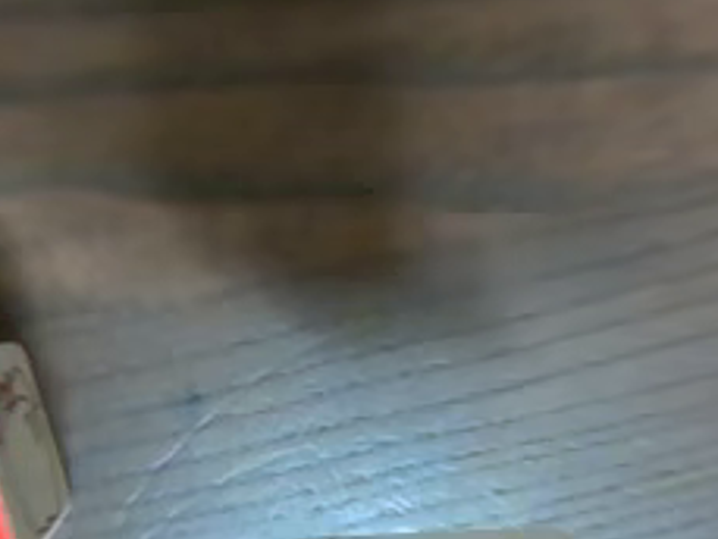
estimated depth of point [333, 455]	6.6 inches.
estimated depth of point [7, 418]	5.8 inches.
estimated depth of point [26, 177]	6.3 inches.
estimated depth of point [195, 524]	6.6 inches.
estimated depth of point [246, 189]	6.4 inches.
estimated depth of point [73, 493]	6.5 inches.
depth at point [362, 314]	6.5 inches.
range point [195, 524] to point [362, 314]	1.7 inches.
